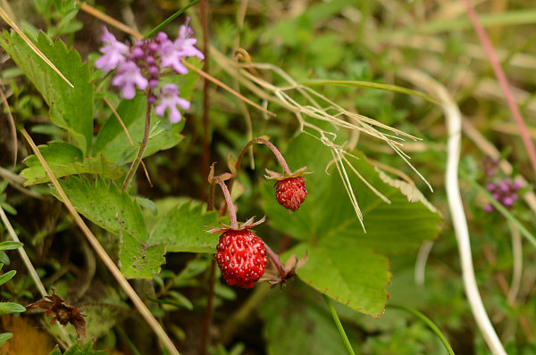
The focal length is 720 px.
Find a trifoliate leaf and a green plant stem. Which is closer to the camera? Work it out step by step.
Trifoliate leaf: pixel (342, 229), depth ≈ 17.7 cm
Green plant stem: pixel (141, 147), depth ≈ 13.7 cm
Comparison: 13.7 < 17.7
Closer to the camera: green plant stem
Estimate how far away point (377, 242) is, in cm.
17.5
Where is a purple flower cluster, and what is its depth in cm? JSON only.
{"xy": [150, 67], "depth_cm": 12.9}
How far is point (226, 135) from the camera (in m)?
0.211
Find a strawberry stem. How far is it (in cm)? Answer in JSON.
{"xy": [269, 146], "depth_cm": 14.3}
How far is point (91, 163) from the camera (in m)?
0.142
